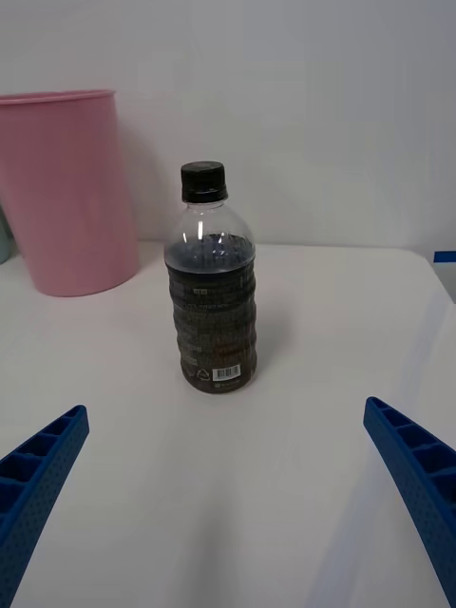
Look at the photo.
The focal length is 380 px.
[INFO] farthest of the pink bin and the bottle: the pink bin
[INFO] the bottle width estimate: 6.5 cm
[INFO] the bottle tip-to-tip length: 18.5 cm
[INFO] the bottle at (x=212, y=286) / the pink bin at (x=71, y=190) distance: 24.8 cm
